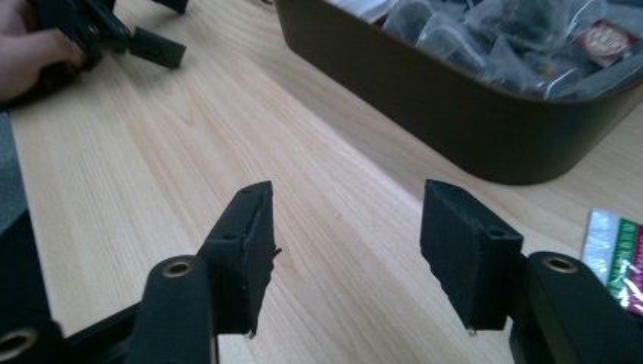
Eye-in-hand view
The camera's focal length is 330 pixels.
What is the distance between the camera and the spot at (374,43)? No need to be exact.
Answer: roughly 0.18 m
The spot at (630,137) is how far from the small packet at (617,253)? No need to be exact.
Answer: roughly 0.08 m
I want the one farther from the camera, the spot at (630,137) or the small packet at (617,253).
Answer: the spot at (630,137)
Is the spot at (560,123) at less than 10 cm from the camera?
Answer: no
